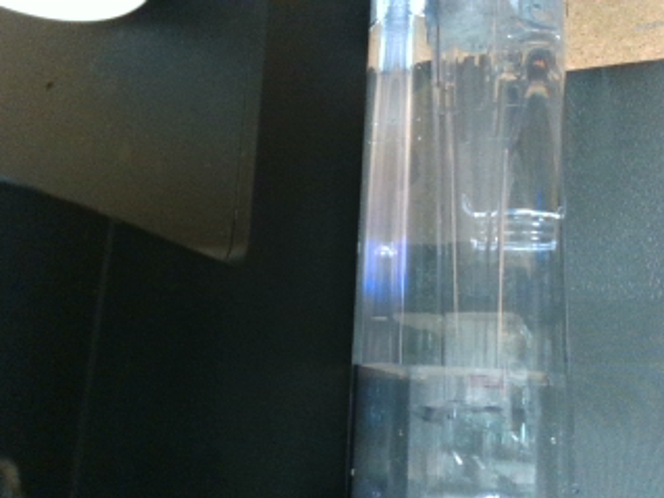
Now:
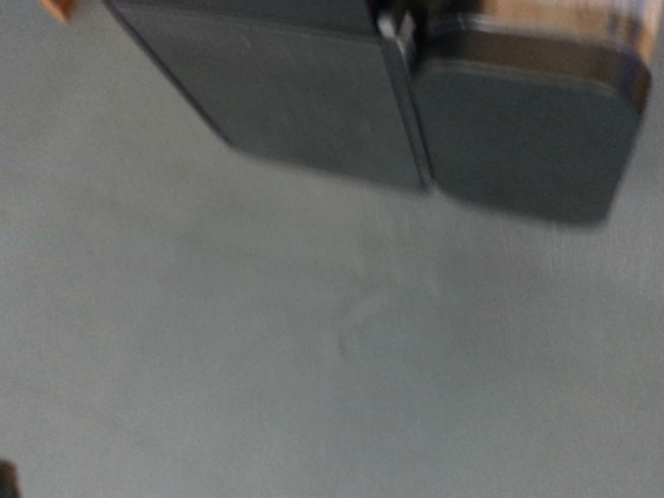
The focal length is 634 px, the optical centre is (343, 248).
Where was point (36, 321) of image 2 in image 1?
out of view
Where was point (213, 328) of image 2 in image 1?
out of view
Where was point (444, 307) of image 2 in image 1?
out of view
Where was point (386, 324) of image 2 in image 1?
out of view
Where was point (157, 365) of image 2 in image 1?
out of view
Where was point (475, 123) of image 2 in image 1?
out of view
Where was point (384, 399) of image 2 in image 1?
out of view
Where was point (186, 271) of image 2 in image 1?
out of view
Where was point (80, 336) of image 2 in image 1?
out of view
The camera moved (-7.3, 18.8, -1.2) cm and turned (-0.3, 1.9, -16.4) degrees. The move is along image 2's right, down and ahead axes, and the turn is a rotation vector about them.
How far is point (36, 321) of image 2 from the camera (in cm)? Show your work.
In image 1: out of view, so can't triangulate
Estimated depth ≈ 47.2 cm
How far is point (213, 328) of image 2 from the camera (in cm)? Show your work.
In image 1: out of view, so can't triangulate
Estimated depth ≈ 43.3 cm
